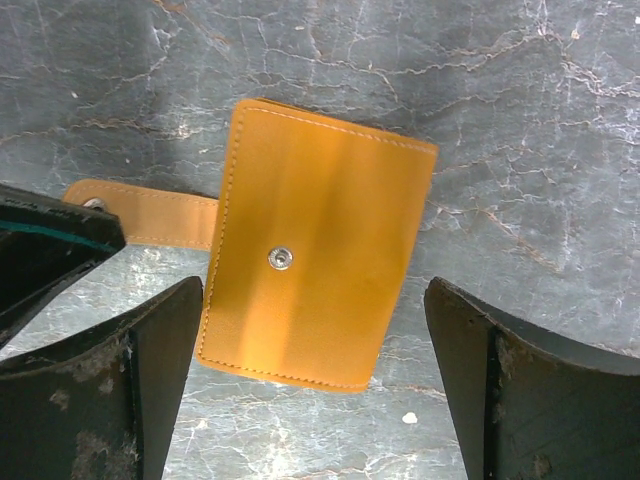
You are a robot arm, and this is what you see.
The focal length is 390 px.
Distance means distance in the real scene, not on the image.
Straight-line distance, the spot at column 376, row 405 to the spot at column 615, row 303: 12.2 centimeters.
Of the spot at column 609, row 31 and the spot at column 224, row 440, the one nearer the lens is the spot at column 609, row 31.
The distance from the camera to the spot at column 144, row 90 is 14.5 centimeters.
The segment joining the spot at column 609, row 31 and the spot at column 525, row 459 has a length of 16.3 centimeters.
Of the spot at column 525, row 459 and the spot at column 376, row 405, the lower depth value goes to the spot at column 525, row 459.
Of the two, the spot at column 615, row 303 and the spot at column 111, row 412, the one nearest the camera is the spot at column 111, row 412.
